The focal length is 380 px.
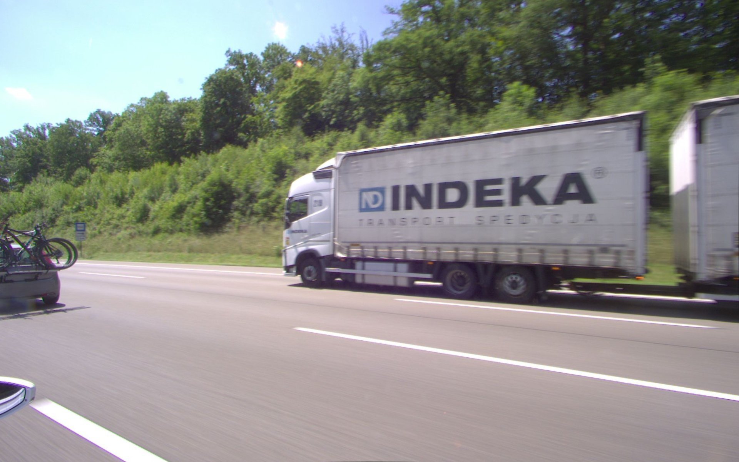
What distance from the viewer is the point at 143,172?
5952 cm

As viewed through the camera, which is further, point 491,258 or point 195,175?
point 195,175

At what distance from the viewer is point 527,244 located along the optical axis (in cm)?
865

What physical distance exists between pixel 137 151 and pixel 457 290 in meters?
79.9

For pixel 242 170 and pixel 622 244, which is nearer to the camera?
pixel 622 244

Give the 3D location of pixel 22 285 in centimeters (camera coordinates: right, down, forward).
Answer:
(-694, 92, 755)

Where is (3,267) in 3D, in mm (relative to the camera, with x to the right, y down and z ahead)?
(-7223, 555, 7447)

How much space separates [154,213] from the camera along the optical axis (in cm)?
4012

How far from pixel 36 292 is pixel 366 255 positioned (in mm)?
7494

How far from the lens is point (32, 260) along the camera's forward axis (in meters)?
7.45

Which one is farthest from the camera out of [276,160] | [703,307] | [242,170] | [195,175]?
[195,175]

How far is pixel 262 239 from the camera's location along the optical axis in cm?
2866

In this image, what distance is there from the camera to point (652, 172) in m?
7.52

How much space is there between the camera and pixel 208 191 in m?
33.9

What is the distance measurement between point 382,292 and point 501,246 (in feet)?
12.2

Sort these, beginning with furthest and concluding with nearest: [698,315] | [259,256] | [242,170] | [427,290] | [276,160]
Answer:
[242,170], [276,160], [259,256], [427,290], [698,315]

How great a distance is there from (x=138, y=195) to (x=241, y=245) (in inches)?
970

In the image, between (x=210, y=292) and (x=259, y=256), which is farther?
(x=259, y=256)

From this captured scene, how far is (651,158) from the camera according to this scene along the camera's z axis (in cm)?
752

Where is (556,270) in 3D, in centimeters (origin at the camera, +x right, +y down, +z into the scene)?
(449, 74, 910)

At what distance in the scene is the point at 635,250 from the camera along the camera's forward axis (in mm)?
7618

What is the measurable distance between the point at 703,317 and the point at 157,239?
3874cm

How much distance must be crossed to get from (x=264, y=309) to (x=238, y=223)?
83.7 ft
